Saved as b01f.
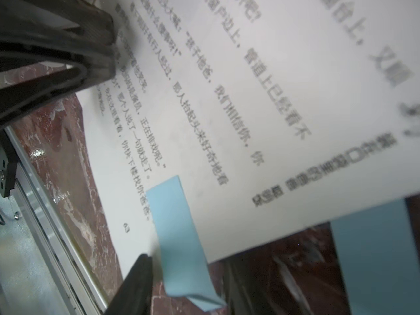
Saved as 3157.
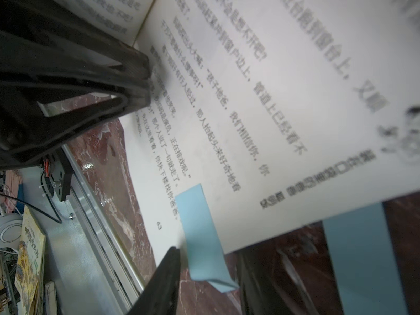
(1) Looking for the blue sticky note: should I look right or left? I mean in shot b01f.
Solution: right
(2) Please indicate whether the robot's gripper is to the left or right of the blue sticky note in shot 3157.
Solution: left
